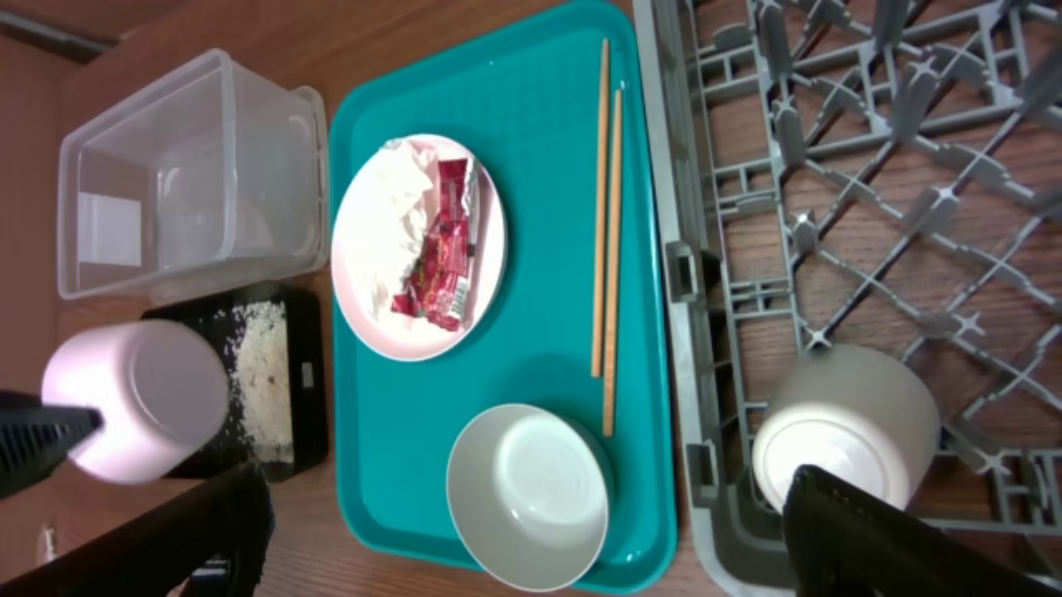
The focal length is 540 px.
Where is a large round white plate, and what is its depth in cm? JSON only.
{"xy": [407, 339], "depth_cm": 45.3}
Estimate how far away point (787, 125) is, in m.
0.252
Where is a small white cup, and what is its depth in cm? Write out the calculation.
Pixel: (138, 370)
Edge pixels: (105, 327), (172, 466)
Apparent span = sqrt((172 - 105)^2 + (466 - 327)^2) = 154 px
Actual span ≈ 10.8 cm
Depth = focal length * actual span / apparent span = 540 * 10.8 / 154 = 37.9 cm
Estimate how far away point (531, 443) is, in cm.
39.0
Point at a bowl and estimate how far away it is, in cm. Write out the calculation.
Pixel: (528, 475)
Edge pixels: (447, 490), (607, 506)
Apparent span = sqrt((607 - 447)^2 + (506 - 490)^2) = 161 px
Actual span ≈ 11.1 cm
Depth = focal length * actual span / apparent span = 540 * 11.1 / 161 = 37.2 cm
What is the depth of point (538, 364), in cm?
39.8
